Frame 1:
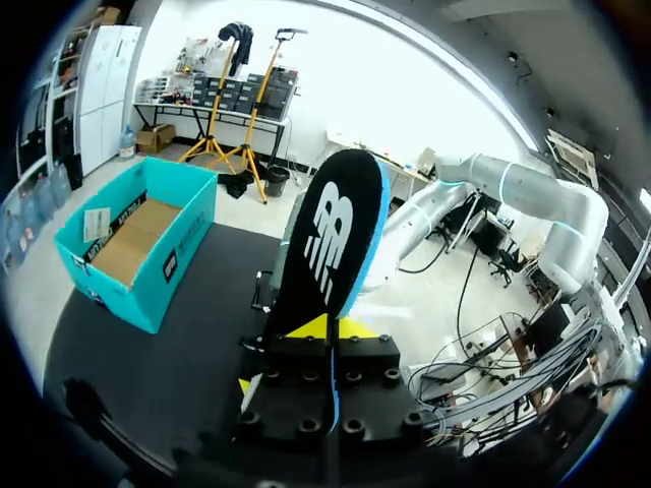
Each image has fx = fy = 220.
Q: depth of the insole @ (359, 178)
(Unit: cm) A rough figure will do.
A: approximately 12 centimetres
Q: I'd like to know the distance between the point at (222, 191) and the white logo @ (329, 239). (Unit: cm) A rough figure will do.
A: approximately 231 centimetres
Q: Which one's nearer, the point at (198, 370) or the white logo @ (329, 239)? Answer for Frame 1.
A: the white logo @ (329, 239)
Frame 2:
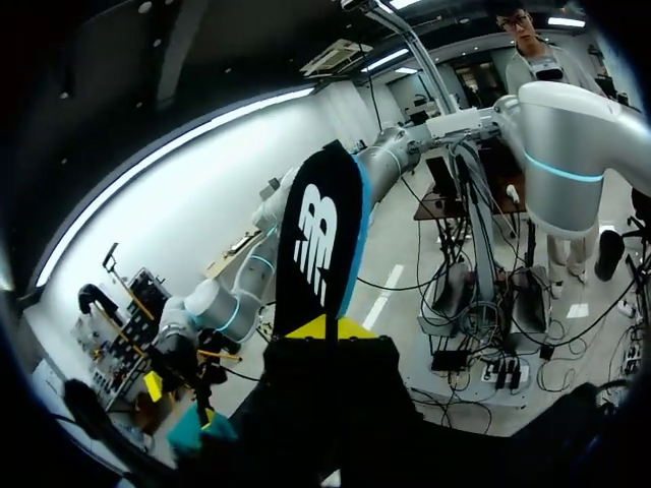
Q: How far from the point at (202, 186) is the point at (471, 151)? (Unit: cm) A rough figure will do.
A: approximately 313 centimetres
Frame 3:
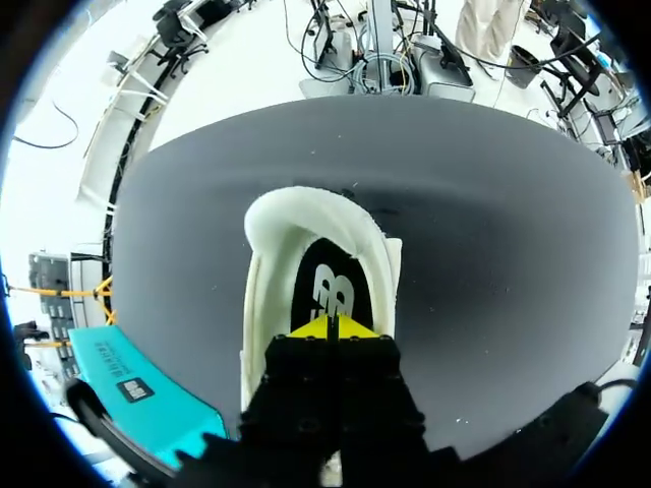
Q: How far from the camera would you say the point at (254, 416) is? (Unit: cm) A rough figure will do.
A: approximately 4 centimetres
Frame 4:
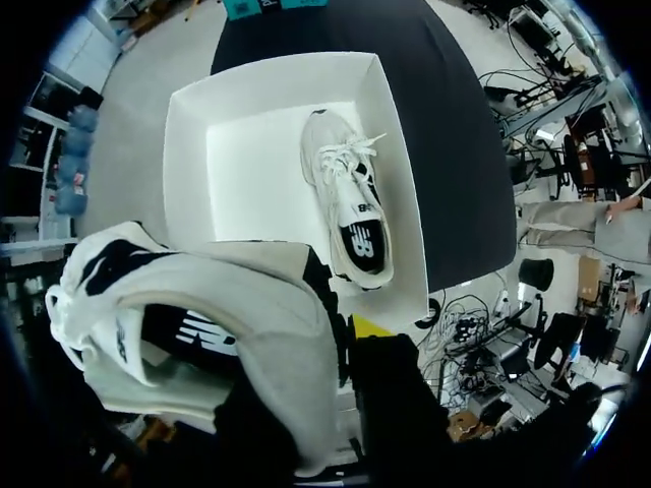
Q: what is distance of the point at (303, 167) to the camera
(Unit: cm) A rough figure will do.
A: approximately 35 centimetres
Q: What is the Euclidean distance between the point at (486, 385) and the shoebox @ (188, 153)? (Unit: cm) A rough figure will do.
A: approximately 212 centimetres
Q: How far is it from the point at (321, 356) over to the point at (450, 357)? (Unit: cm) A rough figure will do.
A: approximately 164 centimetres
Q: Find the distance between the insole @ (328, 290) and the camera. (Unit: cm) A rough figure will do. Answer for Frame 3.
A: approximately 13 centimetres
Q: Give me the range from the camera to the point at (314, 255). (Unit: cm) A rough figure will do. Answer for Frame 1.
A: approximately 14 centimetres
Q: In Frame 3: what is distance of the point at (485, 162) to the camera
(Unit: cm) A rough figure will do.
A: approximately 16 centimetres
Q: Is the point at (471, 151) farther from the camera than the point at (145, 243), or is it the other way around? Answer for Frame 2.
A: the point at (145, 243)
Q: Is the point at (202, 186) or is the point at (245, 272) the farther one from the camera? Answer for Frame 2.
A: the point at (202, 186)
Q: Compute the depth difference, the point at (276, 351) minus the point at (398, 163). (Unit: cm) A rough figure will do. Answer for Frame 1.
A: approximately -253 centimetres
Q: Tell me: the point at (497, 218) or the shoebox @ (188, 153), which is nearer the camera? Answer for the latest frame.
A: the shoebox @ (188, 153)
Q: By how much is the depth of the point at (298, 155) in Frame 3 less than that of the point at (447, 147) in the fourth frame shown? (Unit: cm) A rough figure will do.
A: 17 centimetres
